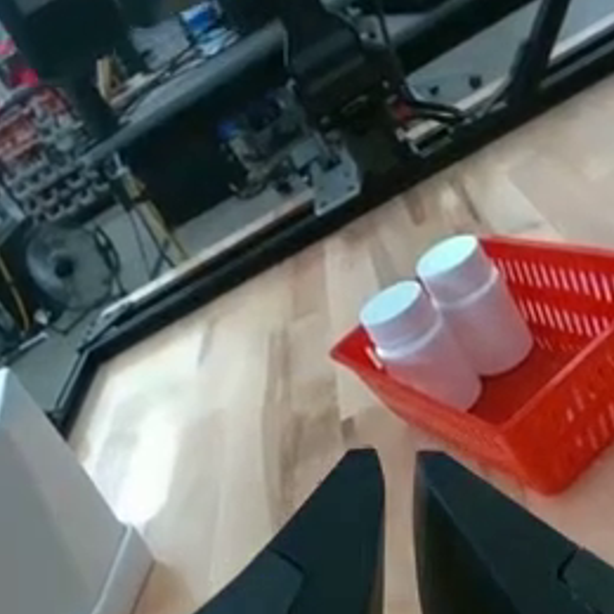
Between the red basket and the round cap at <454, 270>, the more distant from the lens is the round cap.
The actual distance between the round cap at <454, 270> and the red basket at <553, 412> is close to 10.4 cm.
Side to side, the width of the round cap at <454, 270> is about 3.4 cm.
